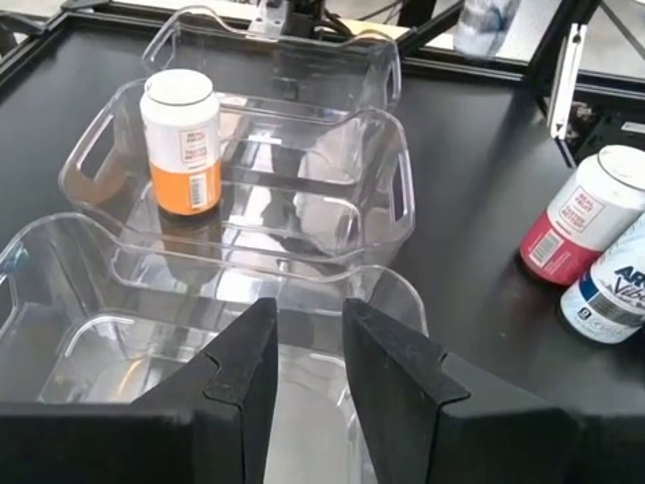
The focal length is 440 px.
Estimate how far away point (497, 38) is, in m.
0.51
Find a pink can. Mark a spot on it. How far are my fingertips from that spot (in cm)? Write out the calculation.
Where the fingertips would meet: at (314, 323), depth: about 11.0 cm
Pink can: at (579, 215), depth: about 35.8 cm
Ahead = object depth - fingertip depth = 35.8 - 11.0 = 24.8 cm
Right of the fingertips: about 24.4 cm
Down from the fingertips: about -4.5 cm
Straight-line distance = sqrt(ahead^2 + right^2 + down^2) = sqrt(24.8^2 + 24.4^2 + (-4.5)^2) = 35.1 cm
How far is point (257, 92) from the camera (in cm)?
60.4
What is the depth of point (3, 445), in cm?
3.4
